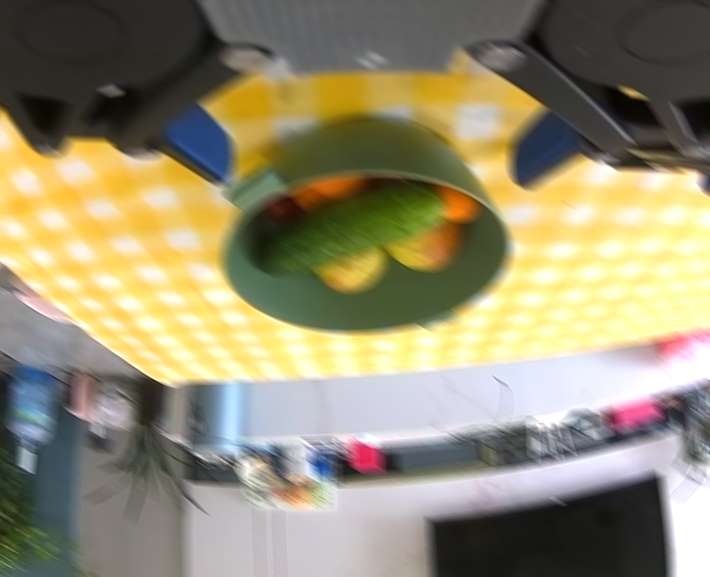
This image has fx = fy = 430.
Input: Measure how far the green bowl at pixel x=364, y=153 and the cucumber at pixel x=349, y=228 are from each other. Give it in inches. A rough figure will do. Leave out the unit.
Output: 2
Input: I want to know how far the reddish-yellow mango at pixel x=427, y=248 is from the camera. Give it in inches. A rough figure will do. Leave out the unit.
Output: 12
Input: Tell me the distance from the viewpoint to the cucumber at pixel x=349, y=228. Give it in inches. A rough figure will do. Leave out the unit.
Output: 10
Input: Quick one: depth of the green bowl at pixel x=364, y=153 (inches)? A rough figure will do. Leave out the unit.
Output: 9
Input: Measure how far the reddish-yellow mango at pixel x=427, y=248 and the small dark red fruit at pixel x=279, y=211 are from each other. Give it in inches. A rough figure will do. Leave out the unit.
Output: 4
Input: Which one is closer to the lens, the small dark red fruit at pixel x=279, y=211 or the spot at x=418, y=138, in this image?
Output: spot at x=418, y=138
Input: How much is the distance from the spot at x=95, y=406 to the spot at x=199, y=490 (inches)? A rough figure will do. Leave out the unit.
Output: 27
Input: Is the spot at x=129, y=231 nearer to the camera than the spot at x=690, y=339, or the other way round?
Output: spot at x=129, y=231
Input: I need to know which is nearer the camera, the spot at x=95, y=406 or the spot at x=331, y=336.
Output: spot at x=331, y=336
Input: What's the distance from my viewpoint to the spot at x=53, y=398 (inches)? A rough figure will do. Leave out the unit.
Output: 78
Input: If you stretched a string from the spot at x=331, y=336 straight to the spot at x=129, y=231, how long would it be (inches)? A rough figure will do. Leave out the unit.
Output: 12
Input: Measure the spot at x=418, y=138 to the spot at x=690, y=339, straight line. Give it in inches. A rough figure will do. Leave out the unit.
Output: 80
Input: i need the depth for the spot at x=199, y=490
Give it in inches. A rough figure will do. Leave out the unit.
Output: 75
